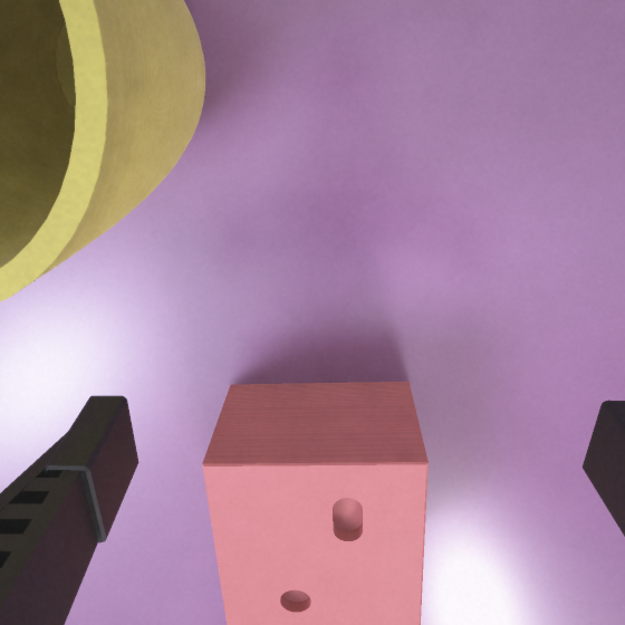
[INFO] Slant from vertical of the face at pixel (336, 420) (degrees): 0 degrees
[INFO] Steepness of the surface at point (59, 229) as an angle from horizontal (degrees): 0 degrees
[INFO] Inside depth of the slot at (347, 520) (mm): 4mm
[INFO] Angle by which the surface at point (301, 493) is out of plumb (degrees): 90 degrees
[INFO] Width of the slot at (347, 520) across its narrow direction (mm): 8mm
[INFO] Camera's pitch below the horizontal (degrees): 67 degrees
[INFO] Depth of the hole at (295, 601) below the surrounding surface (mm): 4mm
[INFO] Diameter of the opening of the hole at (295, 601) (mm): 10mm
